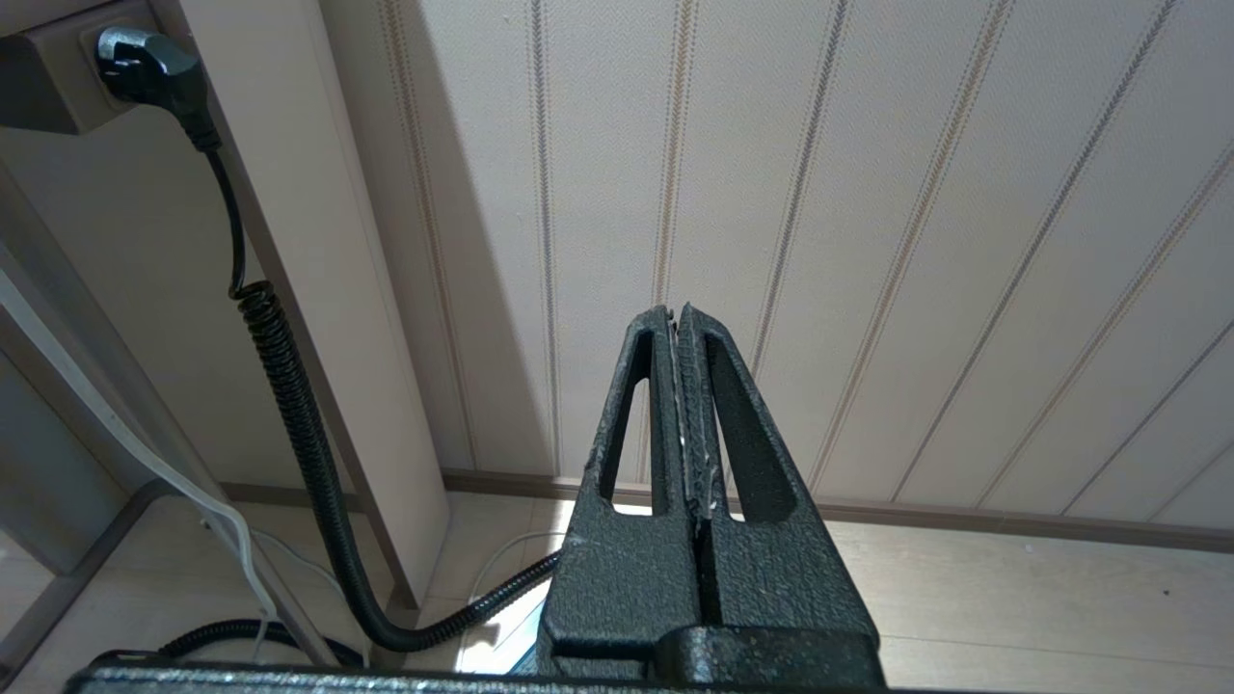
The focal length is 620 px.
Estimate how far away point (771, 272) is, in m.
0.658
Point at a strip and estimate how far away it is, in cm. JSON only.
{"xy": [910, 242], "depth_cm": 62.5}
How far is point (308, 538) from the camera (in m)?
0.878
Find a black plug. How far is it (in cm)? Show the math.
Pixel: (151, 73)
Opposite edges: (151, 104), (184, 52)
Size in the image = √((184 - 151)² + (104 - 52)²) = 62 px
Physical size ≈ 3.2 cm
Depth = focal length × physical size / size in the image = 620 × 3.2 / 62 = 32.0 cm
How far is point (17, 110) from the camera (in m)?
0.289
